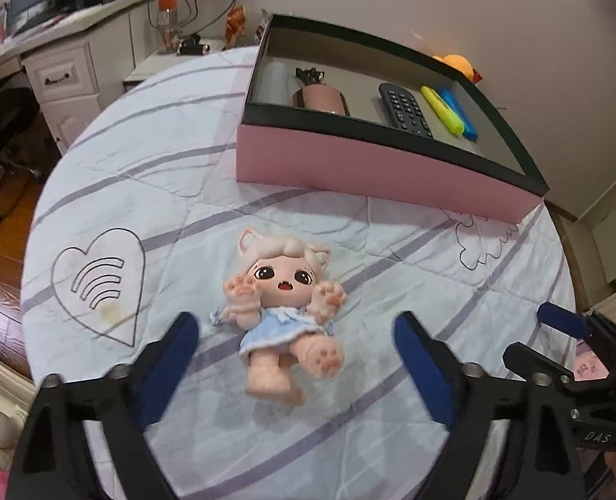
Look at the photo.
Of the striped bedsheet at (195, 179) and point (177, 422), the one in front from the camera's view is point (177, 422).
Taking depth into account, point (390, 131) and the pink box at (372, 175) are 35 mm apart.
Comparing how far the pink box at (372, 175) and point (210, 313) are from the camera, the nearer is point (210, 313).
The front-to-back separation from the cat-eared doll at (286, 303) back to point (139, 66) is 565 mm.
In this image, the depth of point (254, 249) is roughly 120 mm.
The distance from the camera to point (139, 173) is 150 mm.
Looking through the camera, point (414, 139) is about 146 mm away.
